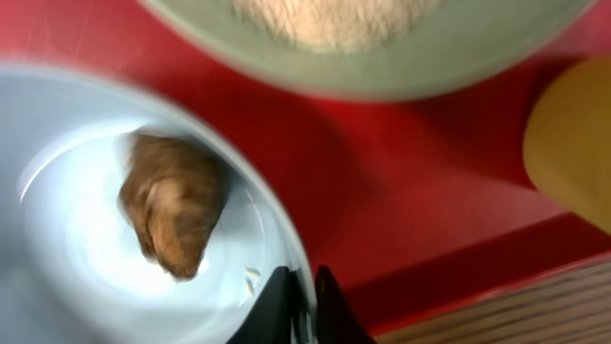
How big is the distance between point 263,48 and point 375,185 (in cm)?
6.5

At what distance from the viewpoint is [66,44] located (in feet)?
0.322

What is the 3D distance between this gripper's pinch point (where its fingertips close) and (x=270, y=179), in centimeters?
4.0

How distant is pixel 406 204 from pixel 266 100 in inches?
2.68

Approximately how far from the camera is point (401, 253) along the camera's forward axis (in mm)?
132

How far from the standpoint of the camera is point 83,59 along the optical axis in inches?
3.94

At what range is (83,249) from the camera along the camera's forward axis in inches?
4.84

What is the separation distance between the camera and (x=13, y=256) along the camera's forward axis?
0.376ft

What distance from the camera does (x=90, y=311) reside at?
0.126 metres

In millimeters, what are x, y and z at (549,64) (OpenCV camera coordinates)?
(91, -40, 114)

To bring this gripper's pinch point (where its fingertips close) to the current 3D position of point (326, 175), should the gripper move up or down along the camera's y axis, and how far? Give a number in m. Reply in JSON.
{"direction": "up", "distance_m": 0.033}

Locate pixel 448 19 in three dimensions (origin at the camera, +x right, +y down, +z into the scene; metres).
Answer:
(0.048, -0.052, 0.105)

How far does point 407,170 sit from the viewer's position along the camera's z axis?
121 millimetres

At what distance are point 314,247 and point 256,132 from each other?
0.171 ft

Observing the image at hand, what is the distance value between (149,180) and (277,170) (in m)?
0.044

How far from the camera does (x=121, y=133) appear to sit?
0.354 feet

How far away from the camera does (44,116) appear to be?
0.101 metres

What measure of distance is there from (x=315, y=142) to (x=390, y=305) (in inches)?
3.20

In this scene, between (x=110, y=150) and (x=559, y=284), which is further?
(x=559, y=284)

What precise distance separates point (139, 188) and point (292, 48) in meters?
0.070

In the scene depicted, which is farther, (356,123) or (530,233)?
(530,233)

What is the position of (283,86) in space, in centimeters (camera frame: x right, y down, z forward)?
(-0.8, -3.0, 10.8)

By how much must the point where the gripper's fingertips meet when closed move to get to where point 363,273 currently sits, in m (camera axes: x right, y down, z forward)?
(0.025, 0.009, 0.037)

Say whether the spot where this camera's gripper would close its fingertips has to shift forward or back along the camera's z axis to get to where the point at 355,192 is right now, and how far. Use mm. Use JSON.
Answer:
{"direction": "forward", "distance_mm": 26}

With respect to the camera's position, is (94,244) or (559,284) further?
(559,284)
